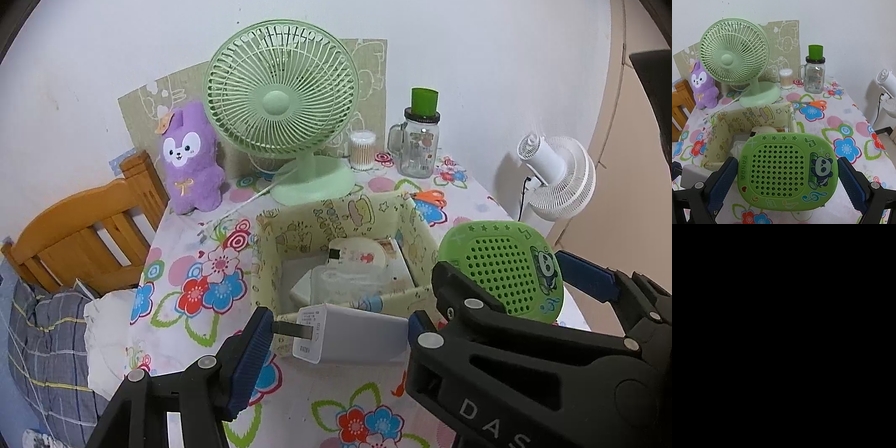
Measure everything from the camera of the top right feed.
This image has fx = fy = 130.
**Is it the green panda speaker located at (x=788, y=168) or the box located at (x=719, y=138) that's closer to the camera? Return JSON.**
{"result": "green panda speaker"}

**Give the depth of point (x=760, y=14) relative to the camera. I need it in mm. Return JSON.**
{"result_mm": 397}

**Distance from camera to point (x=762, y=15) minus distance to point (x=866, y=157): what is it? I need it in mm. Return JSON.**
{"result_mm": 126}

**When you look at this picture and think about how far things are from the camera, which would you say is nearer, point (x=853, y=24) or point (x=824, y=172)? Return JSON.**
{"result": "point (x=824, y=172)"}

